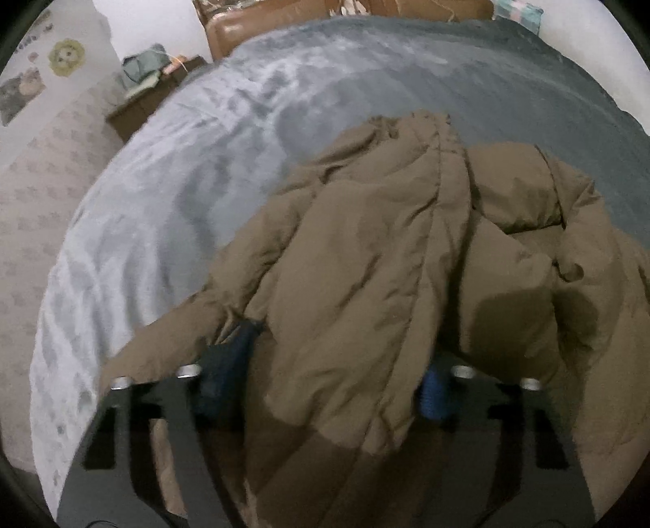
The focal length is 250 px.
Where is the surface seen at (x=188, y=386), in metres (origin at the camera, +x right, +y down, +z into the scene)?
(-0.044, 0.040, 0.065)

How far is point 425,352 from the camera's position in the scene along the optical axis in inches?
3.17

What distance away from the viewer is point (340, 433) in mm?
72

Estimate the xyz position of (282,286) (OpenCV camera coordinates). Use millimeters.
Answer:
(-19, 11, 108)

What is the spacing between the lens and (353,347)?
0.274ft

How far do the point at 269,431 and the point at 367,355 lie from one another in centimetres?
4.8

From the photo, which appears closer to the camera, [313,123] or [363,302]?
[363,302]

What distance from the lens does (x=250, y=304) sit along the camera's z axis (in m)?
0.118

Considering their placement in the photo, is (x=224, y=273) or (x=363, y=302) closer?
(x=363, y=302)

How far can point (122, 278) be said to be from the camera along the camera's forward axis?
0.203m

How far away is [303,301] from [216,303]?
2.12 inches

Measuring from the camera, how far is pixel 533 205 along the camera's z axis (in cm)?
13.0

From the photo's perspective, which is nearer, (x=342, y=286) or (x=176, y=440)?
(x=176, y=440)

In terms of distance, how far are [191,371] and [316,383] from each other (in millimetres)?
44

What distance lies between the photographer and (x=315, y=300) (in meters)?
0.097

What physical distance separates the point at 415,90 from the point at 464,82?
145mm

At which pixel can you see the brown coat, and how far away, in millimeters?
(386, 264), 99 millimeters

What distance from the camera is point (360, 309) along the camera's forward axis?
91 millimetres
